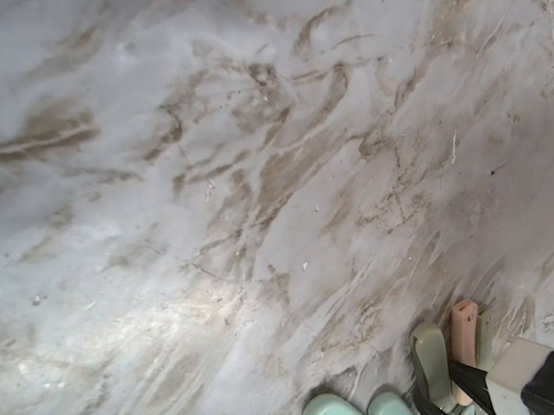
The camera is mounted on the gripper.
Q1. From this vantage point, how far off is the spot at pixel (367, 213), in cm?
A1. Roughly 20.3 centimeters

Q2. Can you tell how far the spot at pixel (63, 288) is from the camera, in cm?
A2. Roughly 14.4 centimeters

Q3. The spot at pixel (367, 213) to the spot at pixel (63, 288), how far, in cm?
A3. Roughly 13.1 centimeters

